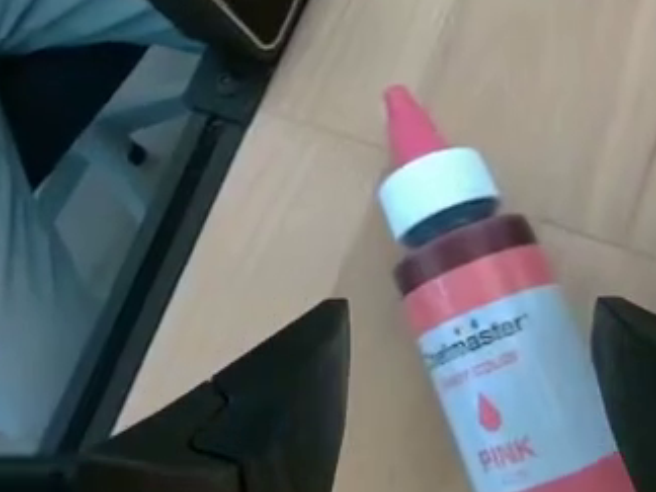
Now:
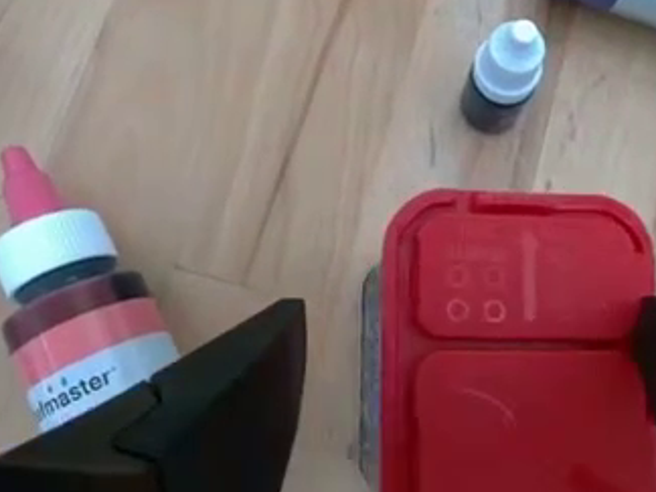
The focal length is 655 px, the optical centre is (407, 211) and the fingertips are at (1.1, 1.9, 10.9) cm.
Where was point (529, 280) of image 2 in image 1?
out of view
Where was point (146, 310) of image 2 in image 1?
[540, 259]
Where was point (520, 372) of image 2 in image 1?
out of view
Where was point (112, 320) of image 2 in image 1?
[508, 268]
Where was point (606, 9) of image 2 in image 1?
out of view
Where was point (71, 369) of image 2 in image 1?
[471, 316]
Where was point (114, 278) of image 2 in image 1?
[509, 221]
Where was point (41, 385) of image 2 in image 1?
[439, 330]
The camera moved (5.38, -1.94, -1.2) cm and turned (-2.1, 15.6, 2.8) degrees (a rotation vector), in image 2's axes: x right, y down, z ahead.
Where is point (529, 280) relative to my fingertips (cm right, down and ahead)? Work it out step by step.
In image 1: out of view, so can't triangulate
Estimated depth ≈ 10.4 cm
Right of the camera = (x − centre x) × depth / focal length = (529 − 407) × 10.4 / 655 = 1.9 cm
Down from the camera = (y − centre y) × depth / focal length = (280 − 211) × 10.4 / 655 = 1.1 cm
From the fingertips = (right, down, depth) − fingertips = (1.9, 1.1, 10.4) − (1.1, 1.9, 10.9) = (0.8, -0.8, -0.5) cm
Would the fingertips close on that exact spot? yes
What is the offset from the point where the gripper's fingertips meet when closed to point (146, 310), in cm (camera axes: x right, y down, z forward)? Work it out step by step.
In image 1: (540, 259)
Lens distortion: small
With the camera's turn undone = (540, 259) rotated by (2.1, -15.6, -2.8) degrees = (361, 232)
Parallax in x = 361 − 146 = 215 px
Pixels from centre = 361 − 407 = -46 px
Depth = (focal length × move right − pixels from centre × move ahead) / parallax = (655 × 5.38 − (-46) × (-1.2)) / 215 = (3523.9 − 55.2) / 215 = 3468.7 / 215 = 16.1 cm
Right of the camera = (x − centre x) × depth / focal length = (146 − 407) × 16.1 / 655 = -6.4 cm
Down from the camera = (y − centre y) × depth / focal length = (310 − 211) × 16.1 / 655 = 2.4 cm
From the fingertips = (right, down, depth) − fingertips = (-6.4, 2.4, 16.1) − (1.1, 1.9, 10.9) = (-7.5, 0.5, 5.2) cm
Would the fingertips close on that exact spot? no
